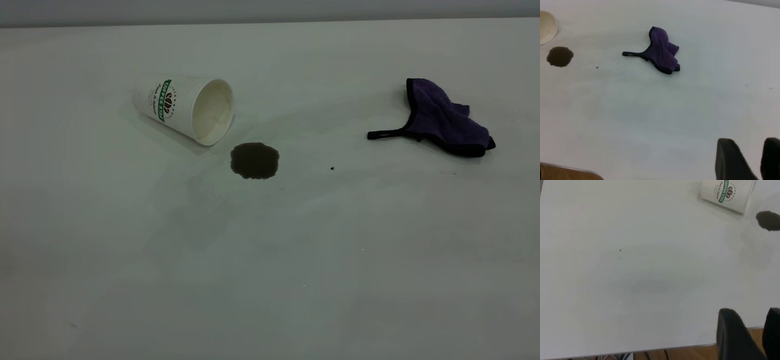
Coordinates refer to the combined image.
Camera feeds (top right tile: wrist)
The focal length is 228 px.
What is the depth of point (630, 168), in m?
0.453
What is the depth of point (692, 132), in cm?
49.8
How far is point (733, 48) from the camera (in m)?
0.629
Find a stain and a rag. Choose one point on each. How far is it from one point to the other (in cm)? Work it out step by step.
Stain: at (559, 56), depth ≈ 58.8 cm
Rag: at (663, 55), depth ≈ 58.5 cm
Difference in the image plane ≈ 26.3 cm
Depth difference = 58.8 − 58.5 = 0.3 cm
Straight-line distance = √(difference in the image plane² + depth difference²) = √(26.3² + 0.3²) = 26.3 cm
